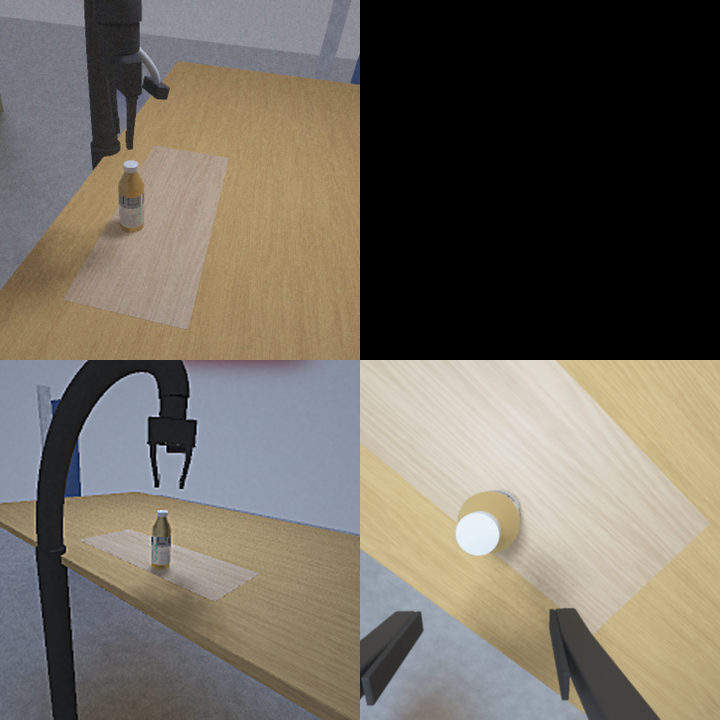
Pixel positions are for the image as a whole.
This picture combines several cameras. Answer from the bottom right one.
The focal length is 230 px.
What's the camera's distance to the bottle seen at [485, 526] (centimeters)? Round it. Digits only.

16

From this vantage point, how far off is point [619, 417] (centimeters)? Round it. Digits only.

31

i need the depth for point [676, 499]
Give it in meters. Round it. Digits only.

0.34

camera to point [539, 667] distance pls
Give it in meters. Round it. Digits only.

0.39

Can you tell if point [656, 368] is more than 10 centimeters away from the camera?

Yes.

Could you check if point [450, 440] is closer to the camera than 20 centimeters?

No.

